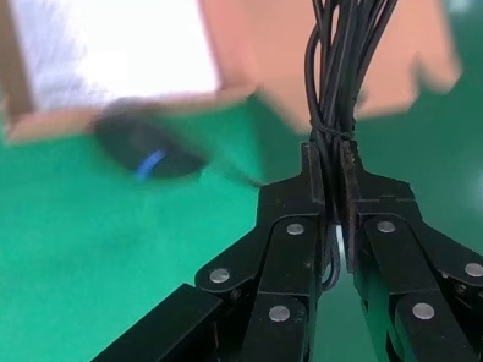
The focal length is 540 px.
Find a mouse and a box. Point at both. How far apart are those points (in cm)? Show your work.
Mouse: at (142, 146), depth ≈ 39.3 cm
Box: at (7, 65), depth ≈ 35.0 cm
Offset in the image plane ≈ 9.3 cm
Depth offset = 39.3 - 35.0 = 4.3 cm
Total distance = sqrt(offset in the image plane^2 + depth offset^2) = sqrt(9.3^2 + 4.3^2) = 10.2 cm
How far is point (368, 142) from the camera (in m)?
0.506
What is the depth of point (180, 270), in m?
0.399
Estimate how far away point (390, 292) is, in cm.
9.2
